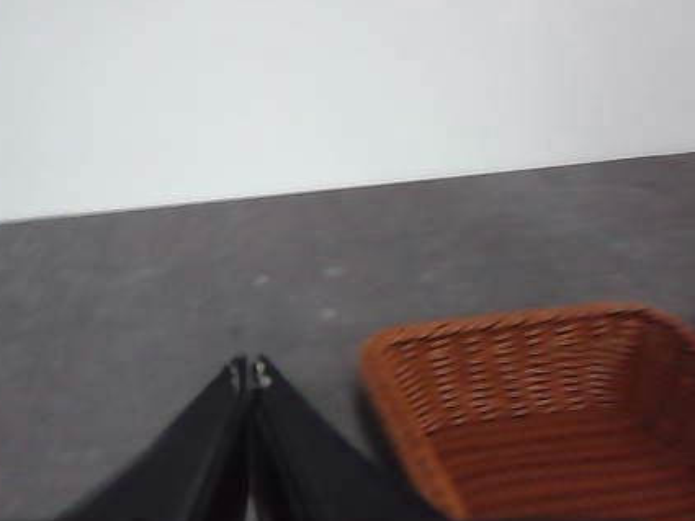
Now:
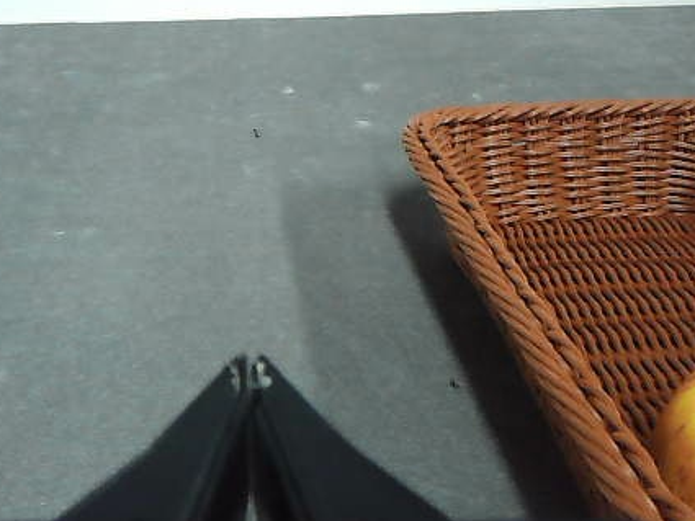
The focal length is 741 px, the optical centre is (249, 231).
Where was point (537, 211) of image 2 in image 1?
[483, 411]
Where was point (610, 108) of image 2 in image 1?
[533, 319]
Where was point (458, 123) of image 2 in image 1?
[407, 341]
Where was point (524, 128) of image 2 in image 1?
[463, 340]
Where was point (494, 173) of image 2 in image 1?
[443, 381]
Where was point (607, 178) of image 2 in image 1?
[539, 378]
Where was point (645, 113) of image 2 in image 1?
[562, 321]
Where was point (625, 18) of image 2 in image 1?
[554, 181]
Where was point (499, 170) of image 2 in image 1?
[447, 378]
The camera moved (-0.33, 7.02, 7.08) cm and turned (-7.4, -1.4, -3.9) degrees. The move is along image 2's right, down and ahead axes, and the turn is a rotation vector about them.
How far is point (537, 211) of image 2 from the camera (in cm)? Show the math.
In image 1: (483, 411)
Lens distortion: small
Without the rotation = (483, 411) rotated by (7.4, 1.4, 3.9) degrees = (488, 329)
Shift in y = 329 − 211 = 118 px
Pixels from centre = 329 − 231 = 98 px
Depth = (focal length × move down − pixels from centre × move ahead) / shift = (741 × 7.02 − 98 × 7.08) / 118 = (5201.82 − 693.84) / 118 = 4507.98 / 118 = 38.2 cm
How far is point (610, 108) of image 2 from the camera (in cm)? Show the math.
In image 1: (533, 319)
Lens distortion: small
Without the rotation = (533, 319) rotated by (7.4, 1.4, 3.9) degrees = (548, 243)
Shift in y = 243 − 108 = 135 px
Pixels from centre = 243 − 231 = 12 px
Depth = (focal length × move down − pixels from centre × move ahead) / shift = (741 × 7.02 − 12 × 7.08) / 135 = (5201.82 − 84.96) / 135 = 5116.86 / 135 = 37.9 cm
